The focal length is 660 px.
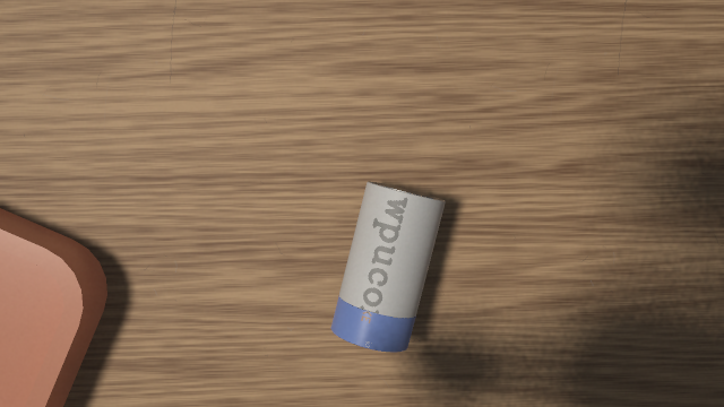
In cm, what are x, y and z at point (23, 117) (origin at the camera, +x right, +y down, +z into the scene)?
(-11.5, -2.9, 22.2)

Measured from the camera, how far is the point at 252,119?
22.3 centimetres

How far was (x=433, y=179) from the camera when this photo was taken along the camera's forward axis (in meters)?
0.224

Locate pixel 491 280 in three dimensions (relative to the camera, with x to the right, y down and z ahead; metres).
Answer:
(0.045, 0.027, 0.227)

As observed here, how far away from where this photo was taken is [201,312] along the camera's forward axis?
228 mm

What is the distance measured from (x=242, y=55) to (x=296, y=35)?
20 mm

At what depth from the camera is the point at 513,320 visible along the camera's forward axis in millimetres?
228

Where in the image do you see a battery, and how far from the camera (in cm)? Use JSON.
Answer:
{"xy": [387, 267], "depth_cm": 20.1}

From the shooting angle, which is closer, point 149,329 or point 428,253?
point 428,253

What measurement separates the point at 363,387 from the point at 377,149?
0.273 ft

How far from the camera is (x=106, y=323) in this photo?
0.228m

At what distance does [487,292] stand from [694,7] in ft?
0.389

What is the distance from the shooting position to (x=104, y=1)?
219 millimetres

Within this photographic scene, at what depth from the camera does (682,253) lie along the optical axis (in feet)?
0.745

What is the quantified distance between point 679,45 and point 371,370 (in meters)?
0.153

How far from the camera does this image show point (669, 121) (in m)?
0.223
